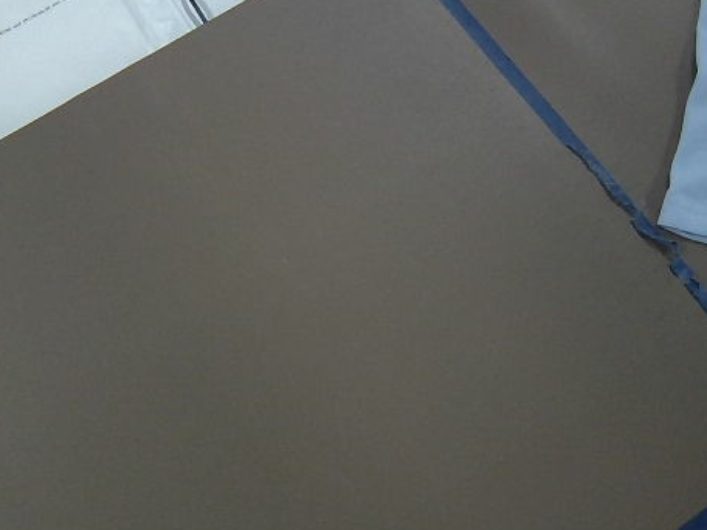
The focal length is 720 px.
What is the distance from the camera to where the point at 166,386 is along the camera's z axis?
0.394 m

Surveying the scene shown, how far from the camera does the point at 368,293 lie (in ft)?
1.334

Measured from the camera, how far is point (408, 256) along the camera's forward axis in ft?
1.354

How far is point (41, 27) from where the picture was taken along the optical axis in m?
0.586

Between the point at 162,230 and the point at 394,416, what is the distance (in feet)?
0.563

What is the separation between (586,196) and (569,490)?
0.541ft

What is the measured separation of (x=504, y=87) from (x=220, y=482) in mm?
283

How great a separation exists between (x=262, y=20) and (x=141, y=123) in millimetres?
102

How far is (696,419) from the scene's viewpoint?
382 millimetres

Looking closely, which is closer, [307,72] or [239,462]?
[239,462]

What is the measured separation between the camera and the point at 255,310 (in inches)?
15.96

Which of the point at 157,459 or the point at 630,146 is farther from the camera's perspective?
the point at 630,146

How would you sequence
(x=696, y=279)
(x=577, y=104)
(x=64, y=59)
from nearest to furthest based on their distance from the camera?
(x=696, y=279) → (x=577, y=104) → (x=64, y=59)

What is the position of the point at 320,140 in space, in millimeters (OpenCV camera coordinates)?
(-20, -76, 435)

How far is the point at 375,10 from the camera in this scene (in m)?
0.461

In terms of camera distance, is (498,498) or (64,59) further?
(64,59)

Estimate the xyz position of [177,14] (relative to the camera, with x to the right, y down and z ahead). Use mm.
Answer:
(-144, -205, 587)

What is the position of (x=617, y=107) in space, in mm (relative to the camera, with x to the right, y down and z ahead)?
(159, -95, 437)

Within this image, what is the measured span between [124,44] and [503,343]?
393 millimetres

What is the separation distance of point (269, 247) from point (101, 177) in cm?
11.2

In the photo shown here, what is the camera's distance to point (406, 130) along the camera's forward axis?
43.6 cm

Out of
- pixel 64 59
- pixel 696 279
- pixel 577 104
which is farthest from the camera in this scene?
pixel 64 59

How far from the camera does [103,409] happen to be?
391 millimetres
